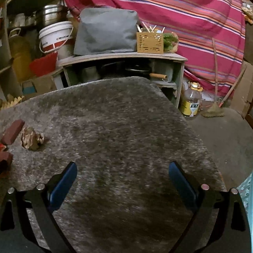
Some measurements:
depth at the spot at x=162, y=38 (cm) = 51.5
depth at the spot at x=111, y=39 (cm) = 58.3
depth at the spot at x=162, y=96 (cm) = 28.8
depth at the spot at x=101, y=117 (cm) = 23.5
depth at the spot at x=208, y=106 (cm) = 104.9
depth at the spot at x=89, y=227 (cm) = 9.2
